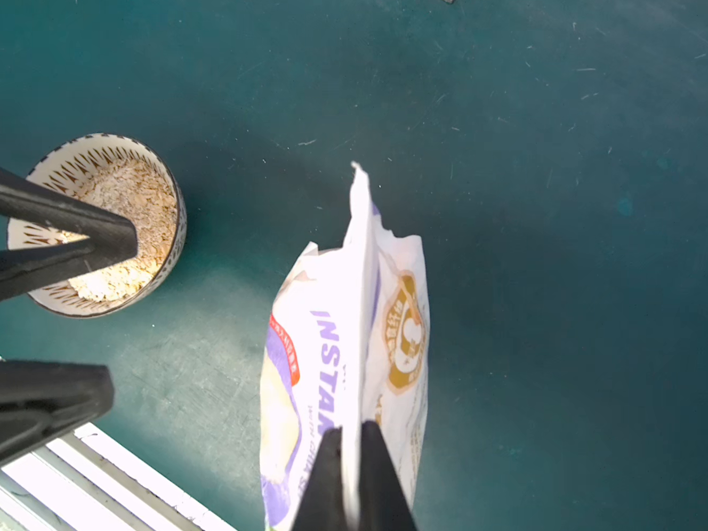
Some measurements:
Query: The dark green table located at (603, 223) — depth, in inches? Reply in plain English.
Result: The range from the camera to the dark green table located at (603, 223) is 11 in.
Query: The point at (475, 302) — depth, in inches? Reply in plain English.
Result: The range from the camera to the point at (475, 302) is 11 in.
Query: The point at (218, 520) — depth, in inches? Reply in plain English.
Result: The range from the camera to the point at (218, 520) is 10 in.
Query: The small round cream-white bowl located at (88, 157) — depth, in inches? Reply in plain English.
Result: The range from the camera to the small round cream-white bowl located at (88, 157) is 10 in.
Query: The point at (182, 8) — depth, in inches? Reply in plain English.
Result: The range from the camera to the point at (182, 8) is 12 in.
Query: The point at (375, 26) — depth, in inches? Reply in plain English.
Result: The range from the camera to the point at (375, 26) is 12 in.
